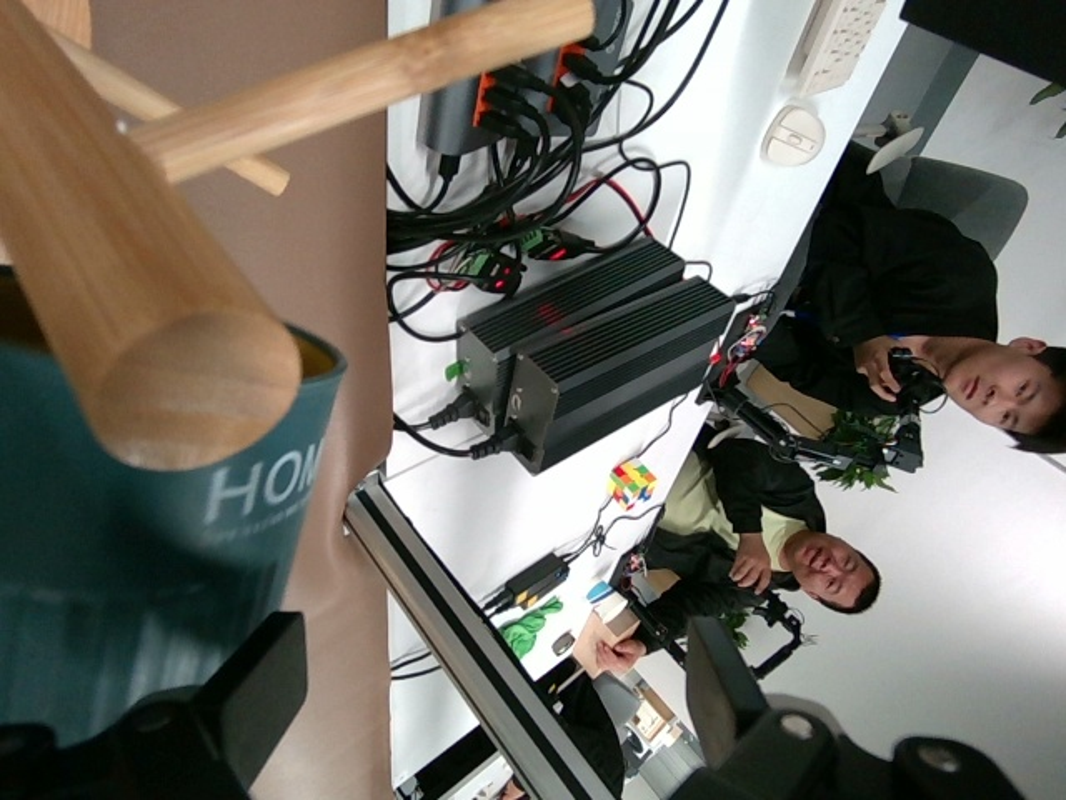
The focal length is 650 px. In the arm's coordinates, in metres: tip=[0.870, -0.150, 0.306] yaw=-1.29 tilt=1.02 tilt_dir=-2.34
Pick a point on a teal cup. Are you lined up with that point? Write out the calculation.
Teal cup: pixel (139, 574)
Going straight down, the gripper lands at: (107, 152)
Error right in the image ≈ -0.047 m, ignoring height (the point only appears right of the landing spot because of the viewpoint)
Error up in the image ≈ 0.069 m, ignoring height (the point only appears below the landing spot because of the viewpoint)
Image right, in the arm's axes = (cos(yaw), sin(yaw)) = (cos(-1.29), sin(-1.29)) = (0.277, -0.961)
Image up, in the arm's axes = (-sin(yaw), cos(yaw)) = (0.961, 0.277)
Move = error right × image right + error up × image up = -0.047 × (0.277, -0.961) + 0.069 × (0.961, 0.277) = (0.053, 0.064) m
Target = tip + move = (0.870, -0.150) + (0.053, 0.064) = (0.923, -0.086) m
Length of the move = √(0.053² + 0.064²) = 0.083 m
Lined up (within 0.02 m)? 0.083 ≥ 0.02, so no
